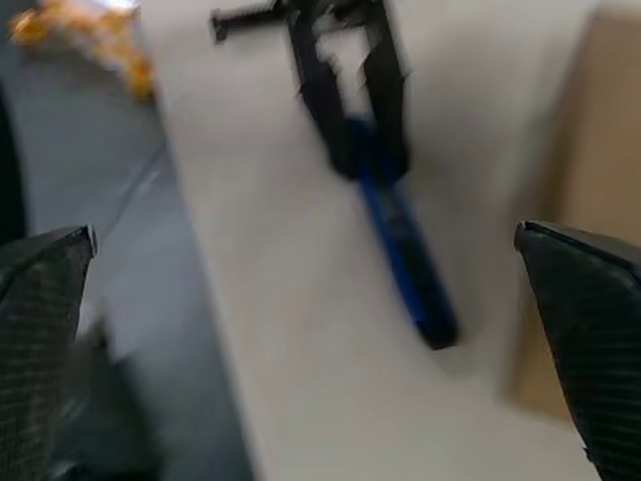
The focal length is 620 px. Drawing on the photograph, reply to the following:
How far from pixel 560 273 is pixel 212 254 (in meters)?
0.164

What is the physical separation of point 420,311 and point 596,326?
0.133 m

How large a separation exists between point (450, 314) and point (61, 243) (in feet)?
0.497

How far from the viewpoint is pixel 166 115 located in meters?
0.285

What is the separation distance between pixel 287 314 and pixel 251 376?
0.086ft

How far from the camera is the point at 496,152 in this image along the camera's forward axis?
0.865ft

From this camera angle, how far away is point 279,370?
0.689 ft

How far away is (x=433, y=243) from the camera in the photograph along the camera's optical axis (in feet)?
0.779

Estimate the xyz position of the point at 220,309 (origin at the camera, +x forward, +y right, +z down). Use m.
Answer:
(0.224, -0.037, 0.025)

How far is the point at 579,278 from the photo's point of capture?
0.088 metres

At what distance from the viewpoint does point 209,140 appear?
0.900 feet

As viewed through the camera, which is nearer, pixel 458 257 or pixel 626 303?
pixel 626 303

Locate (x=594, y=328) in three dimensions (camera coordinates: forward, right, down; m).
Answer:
(0.084, 0.036, 0.011)

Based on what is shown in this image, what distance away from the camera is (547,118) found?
27.5 centimetres

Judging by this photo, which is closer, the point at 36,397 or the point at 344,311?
the point at 36,397

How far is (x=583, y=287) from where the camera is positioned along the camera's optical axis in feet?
0.284

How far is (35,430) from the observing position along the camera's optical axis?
0.248 feet

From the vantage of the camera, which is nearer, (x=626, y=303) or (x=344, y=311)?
(x=626, y=303)

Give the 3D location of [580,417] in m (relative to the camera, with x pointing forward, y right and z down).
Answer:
(0.089, 0.035, 0.024)

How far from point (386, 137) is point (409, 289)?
0.216ft

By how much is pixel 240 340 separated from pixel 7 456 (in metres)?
0.149
